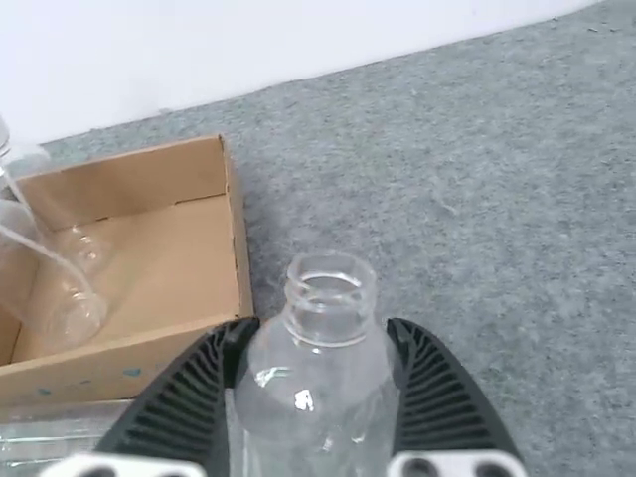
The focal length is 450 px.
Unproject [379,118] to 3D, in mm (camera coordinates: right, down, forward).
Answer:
(48, -111, 413)

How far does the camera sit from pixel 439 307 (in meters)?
0.28

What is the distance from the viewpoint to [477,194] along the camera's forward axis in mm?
341

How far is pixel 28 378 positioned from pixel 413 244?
23.6 centimetres

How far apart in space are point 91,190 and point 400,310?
0.24 m

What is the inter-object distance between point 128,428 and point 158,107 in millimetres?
422

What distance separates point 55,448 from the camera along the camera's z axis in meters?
0.24

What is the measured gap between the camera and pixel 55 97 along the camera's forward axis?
0.41m

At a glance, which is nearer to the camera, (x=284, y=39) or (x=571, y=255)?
(x=571, y=255)

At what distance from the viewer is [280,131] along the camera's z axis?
41.3 cm

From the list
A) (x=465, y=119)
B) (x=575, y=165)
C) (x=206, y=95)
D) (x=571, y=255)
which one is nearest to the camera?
(x=571, y=255)

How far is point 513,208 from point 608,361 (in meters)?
0.12

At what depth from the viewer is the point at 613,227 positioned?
31.1cm

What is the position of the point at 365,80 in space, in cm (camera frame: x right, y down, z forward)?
(3.9, -16.1, 45.7)

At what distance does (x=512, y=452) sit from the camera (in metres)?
0.08

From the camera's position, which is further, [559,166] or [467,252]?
[559,166]

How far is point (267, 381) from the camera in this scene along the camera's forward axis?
11.0cm

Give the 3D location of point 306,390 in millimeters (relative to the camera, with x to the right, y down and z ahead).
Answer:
(-5, 37, 108)

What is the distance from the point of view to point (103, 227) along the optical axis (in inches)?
13.64

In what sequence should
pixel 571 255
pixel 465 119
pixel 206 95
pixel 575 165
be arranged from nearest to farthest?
pixel 571 255, pixel 575 165, pixel 465 119, pixel 206 95

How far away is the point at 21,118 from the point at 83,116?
5.4 centimetres

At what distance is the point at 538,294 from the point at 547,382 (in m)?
0.06

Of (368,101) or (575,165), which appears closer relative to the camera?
(575,165)
